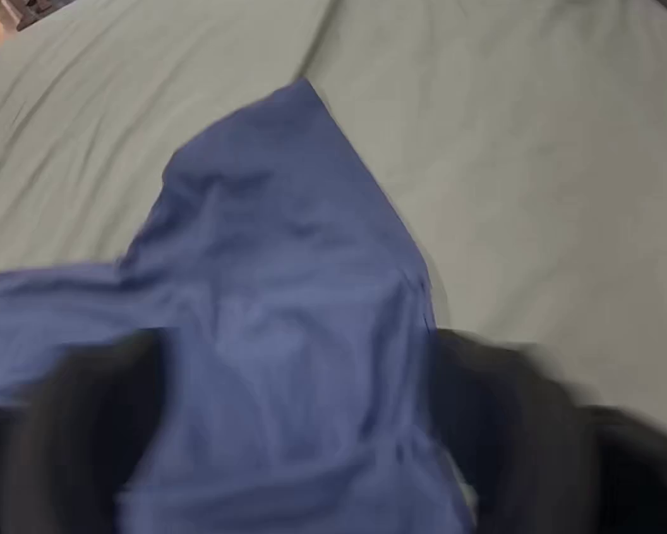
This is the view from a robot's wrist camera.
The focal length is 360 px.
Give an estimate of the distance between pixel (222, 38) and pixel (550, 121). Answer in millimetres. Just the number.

388

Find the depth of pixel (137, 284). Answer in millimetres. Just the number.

242

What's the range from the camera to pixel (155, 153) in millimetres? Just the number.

305

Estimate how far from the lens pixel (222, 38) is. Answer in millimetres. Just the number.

370

